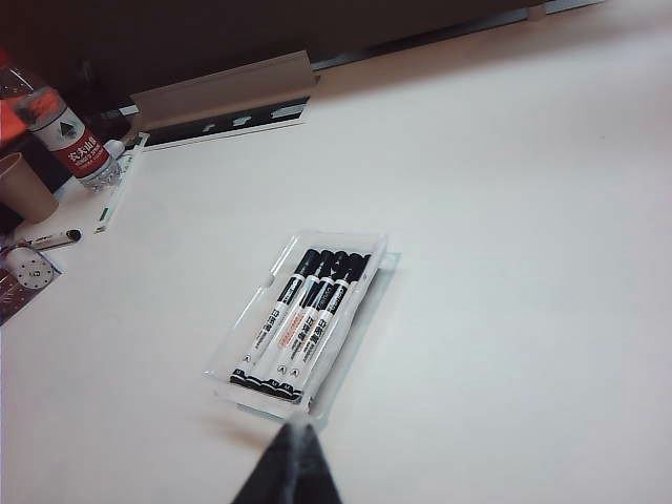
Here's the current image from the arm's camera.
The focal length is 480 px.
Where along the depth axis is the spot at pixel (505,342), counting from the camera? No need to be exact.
34 centimeters

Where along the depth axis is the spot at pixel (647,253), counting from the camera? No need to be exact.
35 centimeters

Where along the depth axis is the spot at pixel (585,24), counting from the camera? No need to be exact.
61 centimeters

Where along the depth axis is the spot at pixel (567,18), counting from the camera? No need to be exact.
63 centimeters

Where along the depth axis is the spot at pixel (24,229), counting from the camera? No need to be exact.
78 centimeters

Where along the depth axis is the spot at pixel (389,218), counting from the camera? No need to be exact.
48 centimeters

